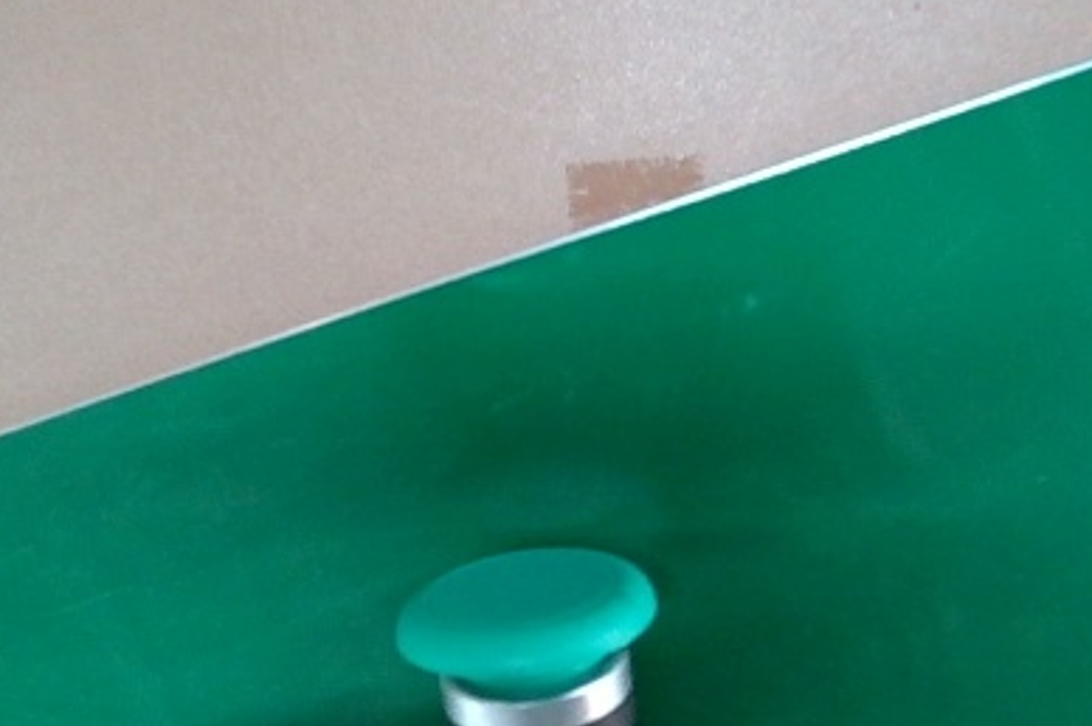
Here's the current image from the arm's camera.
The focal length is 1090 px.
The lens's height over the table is 24.0 centimetres.
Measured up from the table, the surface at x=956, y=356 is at 7.2 centimetres.
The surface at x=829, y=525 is 7.2 centimetres above the table.
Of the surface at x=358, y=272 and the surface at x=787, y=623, the surface at x=787, y=623 is higher.
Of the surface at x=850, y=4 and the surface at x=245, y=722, the surface at x=850, y=4 is lower.
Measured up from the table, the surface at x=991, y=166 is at 7.2 centimetres.
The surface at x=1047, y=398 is 7.2 centimetres above the table.
